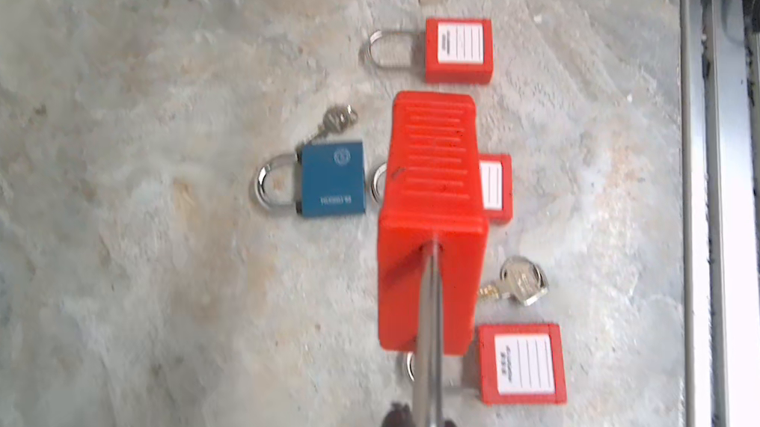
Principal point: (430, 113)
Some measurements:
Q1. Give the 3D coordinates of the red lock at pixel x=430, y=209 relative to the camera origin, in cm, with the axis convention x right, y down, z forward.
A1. [0.4, 1.1, 9.1]

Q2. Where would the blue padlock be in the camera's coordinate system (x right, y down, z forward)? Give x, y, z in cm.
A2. [-5.1, 1.2, 31.3]

